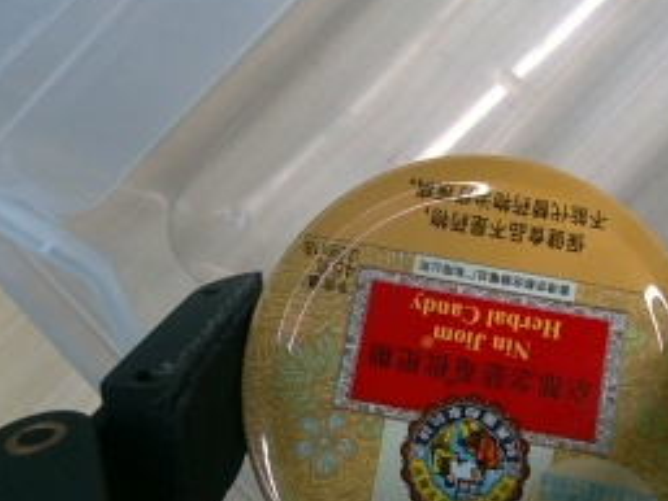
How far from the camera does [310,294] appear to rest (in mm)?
82

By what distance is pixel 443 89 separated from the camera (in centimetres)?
22.5

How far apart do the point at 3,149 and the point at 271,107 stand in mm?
119

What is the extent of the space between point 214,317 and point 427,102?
167 mm

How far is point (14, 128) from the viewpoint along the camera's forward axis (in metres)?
0.268

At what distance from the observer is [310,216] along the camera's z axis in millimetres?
228

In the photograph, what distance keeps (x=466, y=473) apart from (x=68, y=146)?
0.780 feet

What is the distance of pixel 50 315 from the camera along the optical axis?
0.808 ft

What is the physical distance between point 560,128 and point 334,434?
0.575ft

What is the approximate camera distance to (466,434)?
2.96 inches

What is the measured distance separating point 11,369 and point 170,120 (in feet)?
0.393

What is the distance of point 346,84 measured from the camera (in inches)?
9.28

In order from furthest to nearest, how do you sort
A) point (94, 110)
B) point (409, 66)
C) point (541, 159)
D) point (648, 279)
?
point (94, 110) → point (409, 66) → point (541, 159) → point (648, 279)

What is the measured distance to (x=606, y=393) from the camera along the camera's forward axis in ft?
0.241

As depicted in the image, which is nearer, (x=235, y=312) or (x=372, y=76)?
(x=235, y=312)

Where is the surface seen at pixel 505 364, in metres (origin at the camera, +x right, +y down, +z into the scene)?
(0.024, 0.016, 0.076)

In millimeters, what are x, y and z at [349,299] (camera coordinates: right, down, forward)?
(2, 7, 81)

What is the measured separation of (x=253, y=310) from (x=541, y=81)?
0.174 meters

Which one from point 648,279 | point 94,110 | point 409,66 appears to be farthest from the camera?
point 94,110

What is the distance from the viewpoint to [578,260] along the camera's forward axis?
7.7 cm

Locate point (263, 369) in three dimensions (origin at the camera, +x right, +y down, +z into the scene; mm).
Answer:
(-10, 17, 82)

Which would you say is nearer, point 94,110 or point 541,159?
point 541,159

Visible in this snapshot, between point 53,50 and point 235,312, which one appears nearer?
point 235,312
